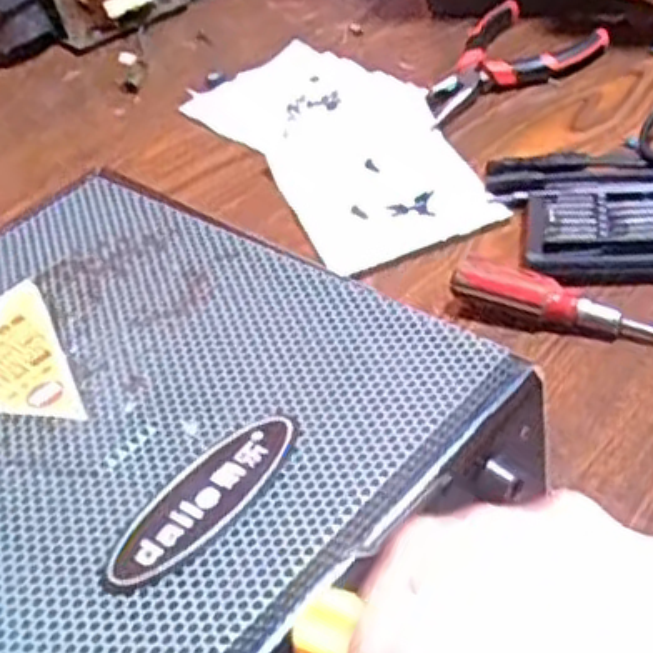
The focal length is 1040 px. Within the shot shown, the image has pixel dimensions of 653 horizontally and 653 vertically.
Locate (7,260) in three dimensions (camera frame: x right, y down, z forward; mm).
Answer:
(-122, -26, 430)

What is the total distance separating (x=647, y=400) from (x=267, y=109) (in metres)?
0.337

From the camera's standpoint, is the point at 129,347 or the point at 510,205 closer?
the point at 129,347

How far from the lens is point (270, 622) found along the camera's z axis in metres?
0.289

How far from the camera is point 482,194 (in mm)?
578

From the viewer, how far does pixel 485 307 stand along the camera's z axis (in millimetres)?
499

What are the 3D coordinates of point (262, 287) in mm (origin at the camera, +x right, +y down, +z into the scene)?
(-22, -15, 389)

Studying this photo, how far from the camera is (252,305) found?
1.256 ft

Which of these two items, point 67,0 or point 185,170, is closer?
point 185,170

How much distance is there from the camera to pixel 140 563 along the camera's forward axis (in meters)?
0.304

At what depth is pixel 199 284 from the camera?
1.312ft

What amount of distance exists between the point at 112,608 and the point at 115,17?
558 mm

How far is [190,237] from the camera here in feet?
1.384

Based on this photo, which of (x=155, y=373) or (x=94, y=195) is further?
(x=94, y=195)

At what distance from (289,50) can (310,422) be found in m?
0.441

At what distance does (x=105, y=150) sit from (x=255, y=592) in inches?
17.70

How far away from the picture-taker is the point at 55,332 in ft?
1.290

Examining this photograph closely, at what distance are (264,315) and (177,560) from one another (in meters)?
0.103

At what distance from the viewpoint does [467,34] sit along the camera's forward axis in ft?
2.334

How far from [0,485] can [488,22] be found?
0.490 metres

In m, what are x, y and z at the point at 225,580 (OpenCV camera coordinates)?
(-0.027, 0.070, 0.299)

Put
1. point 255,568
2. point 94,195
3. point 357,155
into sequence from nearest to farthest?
1. point 255,568
2. point 94,195
3. point 357,155

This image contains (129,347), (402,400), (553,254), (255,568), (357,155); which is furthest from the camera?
(357,155)
